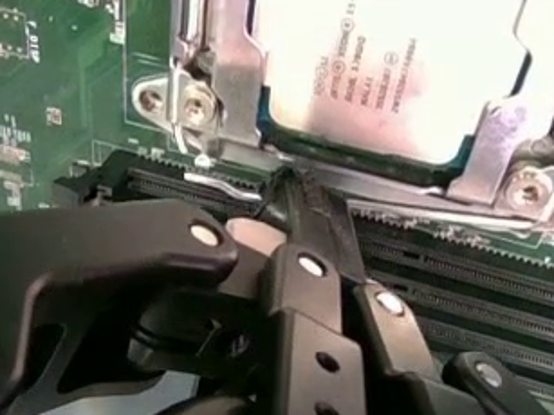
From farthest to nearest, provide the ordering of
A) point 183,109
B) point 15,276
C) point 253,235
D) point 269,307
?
1. point 183,109
2. point 253,235
3. point 269,307
4. point 15,276

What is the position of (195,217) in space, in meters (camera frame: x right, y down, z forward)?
(-0.013, 0.002, 0.118)

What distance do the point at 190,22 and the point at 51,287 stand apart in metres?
0.07

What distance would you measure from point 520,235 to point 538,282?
13mm

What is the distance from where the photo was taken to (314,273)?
0.396 ft

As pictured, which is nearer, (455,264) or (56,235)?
(56,235)

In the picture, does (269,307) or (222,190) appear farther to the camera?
(222,190)

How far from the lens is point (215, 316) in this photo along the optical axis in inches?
4.48

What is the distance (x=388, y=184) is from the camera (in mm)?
151

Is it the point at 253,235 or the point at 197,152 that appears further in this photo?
the point at 197,152

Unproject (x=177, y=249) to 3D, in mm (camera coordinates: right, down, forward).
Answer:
(-15, 6, 108)

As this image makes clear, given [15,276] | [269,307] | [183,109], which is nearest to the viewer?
[15,276]

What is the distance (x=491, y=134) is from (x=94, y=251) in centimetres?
8.0

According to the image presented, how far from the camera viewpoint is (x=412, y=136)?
0.14 metres

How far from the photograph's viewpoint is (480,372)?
0.401 feet

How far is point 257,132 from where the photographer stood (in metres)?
0.15

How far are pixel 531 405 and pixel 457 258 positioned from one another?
48 millimetres

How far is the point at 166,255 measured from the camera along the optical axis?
0.10m

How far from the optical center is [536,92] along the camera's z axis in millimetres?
132

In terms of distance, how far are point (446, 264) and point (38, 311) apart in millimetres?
104

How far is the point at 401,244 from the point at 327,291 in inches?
2.10

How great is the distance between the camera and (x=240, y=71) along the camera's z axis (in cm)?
14.5

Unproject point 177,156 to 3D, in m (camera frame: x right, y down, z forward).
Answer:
(-0.024, -0.012, 0.170)
